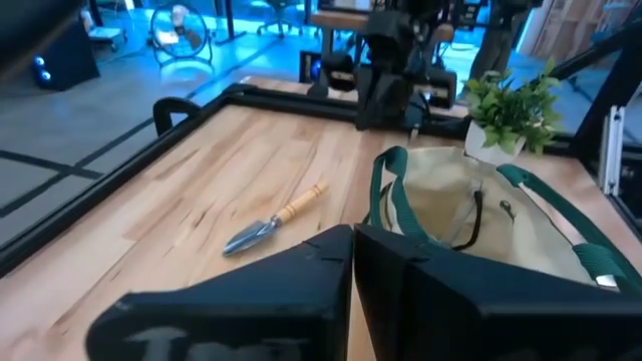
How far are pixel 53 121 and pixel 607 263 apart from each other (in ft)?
10.811

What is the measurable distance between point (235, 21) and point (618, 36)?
5.085 m

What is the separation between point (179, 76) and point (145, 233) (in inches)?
139.27

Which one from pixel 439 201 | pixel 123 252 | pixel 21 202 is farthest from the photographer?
pixel 21 202

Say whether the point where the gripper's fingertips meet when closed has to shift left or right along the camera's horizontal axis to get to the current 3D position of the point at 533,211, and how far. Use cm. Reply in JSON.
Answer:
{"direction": "right", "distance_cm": 16.0}

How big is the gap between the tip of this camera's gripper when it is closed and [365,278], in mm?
28

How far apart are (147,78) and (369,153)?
3.542m

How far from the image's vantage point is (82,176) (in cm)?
195.9

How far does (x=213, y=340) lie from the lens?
0.035m

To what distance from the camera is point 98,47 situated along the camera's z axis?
12.404ft

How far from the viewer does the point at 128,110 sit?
8.988 feet

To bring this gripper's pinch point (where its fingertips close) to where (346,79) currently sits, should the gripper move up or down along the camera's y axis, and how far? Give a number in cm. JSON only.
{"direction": "up", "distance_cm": 16.6}

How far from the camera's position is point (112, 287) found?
1.122 feet

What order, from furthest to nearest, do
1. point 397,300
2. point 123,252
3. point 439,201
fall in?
1. point 123,252
2. point 439,201
3. point 397,300

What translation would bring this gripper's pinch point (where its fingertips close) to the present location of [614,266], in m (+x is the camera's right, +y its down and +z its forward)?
(0.171, 0.032, 0.090)

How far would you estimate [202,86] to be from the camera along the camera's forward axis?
3243mm

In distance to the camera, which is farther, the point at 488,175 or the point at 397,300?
the point at 488,175

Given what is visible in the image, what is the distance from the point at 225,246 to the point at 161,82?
3467 mm

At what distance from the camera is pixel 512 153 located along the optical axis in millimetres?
483

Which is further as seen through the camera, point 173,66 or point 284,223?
point 173,66

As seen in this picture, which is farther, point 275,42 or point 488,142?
point 275,42

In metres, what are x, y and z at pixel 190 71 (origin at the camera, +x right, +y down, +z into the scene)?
(-1.480, -1.248, 3.588)

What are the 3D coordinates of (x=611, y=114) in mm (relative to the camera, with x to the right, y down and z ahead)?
(500, -120, 557)

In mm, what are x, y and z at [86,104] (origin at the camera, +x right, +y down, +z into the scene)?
(-2048, -686, 2781)

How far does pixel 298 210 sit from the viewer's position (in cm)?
44.6

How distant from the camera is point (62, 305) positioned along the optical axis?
32.2 centimetres

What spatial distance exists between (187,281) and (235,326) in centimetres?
36.1
